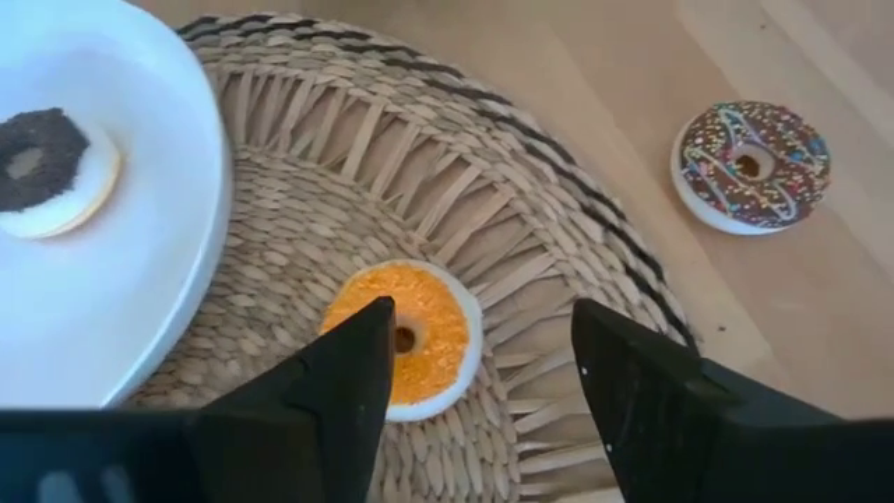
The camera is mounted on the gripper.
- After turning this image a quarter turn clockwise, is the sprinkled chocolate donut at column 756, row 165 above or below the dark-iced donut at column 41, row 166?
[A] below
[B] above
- A
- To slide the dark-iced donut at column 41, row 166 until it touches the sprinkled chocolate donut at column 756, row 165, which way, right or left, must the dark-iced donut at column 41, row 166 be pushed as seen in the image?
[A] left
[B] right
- B
